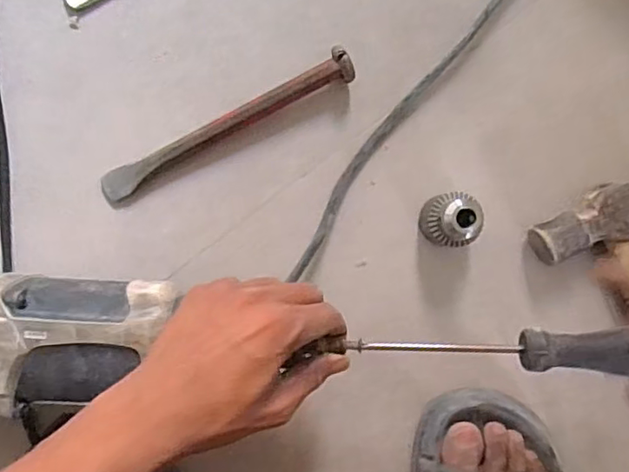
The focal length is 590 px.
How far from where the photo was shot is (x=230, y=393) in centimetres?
30.0

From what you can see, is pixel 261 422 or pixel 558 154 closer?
pixel 261 422

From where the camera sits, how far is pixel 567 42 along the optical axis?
0.463m

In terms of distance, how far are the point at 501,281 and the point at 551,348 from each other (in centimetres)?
12.4

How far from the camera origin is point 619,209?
439mm

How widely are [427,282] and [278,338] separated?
7.26 inches

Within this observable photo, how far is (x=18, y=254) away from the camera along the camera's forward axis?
0.435m

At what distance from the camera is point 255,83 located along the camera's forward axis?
1.484 ft

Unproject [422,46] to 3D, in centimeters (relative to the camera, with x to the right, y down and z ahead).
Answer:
(8.1, -14.2, 44.8)

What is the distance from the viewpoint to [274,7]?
0.453 meters

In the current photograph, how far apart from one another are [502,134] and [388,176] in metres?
0.094

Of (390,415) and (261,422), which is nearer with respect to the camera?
(261,422)

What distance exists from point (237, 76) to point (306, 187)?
100mm

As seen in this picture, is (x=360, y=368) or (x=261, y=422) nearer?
(x=261, y=422)

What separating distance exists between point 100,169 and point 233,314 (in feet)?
0.636

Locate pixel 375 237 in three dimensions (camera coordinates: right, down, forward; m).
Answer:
(0.047, 0.001, 0.461)

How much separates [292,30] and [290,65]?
0.027 m

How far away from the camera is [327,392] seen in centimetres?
44.8

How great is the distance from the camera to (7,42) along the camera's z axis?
1.406 ft

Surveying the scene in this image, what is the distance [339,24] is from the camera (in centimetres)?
45.4

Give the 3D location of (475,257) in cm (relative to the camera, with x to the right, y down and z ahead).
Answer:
(12.6, 1.7, 46.8)
